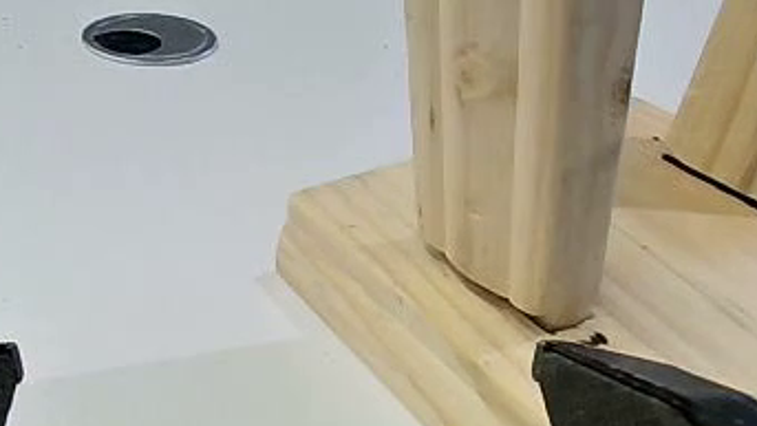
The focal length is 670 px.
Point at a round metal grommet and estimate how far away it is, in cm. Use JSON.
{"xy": [124, 38], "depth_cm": 31.0}
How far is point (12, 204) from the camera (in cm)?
21.5
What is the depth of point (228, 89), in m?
0.283
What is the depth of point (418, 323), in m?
0.158
